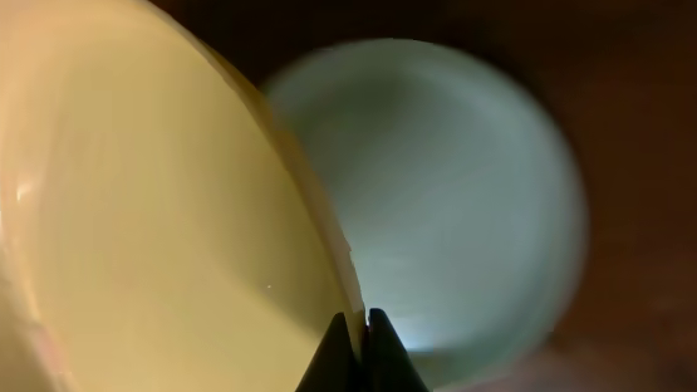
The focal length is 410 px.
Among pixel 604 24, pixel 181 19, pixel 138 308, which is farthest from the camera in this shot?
pixel 181 19

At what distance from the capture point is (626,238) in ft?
0.68

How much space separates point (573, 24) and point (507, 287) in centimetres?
13.9

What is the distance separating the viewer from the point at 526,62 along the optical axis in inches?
8.17

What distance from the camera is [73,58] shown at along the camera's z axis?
5.26 inches

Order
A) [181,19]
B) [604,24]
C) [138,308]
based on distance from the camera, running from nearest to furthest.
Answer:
[138,308]
[604,24]
[181,19]

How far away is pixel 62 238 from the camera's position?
0.16 metres

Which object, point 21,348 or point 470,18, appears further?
point 470,18

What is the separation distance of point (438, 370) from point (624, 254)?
0.12 metres

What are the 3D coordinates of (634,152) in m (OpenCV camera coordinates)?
(0.143, -0.022, 0.202)

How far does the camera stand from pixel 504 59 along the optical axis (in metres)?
0.21

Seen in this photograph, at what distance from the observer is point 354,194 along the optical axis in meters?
0.23

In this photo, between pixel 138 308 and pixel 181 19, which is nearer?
pixel 138 308

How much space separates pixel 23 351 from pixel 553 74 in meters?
0.27

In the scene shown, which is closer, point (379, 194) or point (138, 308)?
point (138, 308)

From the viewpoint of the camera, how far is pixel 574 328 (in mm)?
220

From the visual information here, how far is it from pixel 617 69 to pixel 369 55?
122mm

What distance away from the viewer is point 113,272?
0.15m

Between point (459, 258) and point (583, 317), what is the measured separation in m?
0.07

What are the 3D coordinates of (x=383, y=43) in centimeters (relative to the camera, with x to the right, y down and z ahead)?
(1.8, -7.7, 20.6)

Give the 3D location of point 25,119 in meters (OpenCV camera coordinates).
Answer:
(-0.115, -0.027, 0.144)

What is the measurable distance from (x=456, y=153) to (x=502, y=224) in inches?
1.77

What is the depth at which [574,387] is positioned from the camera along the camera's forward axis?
0.22 metres
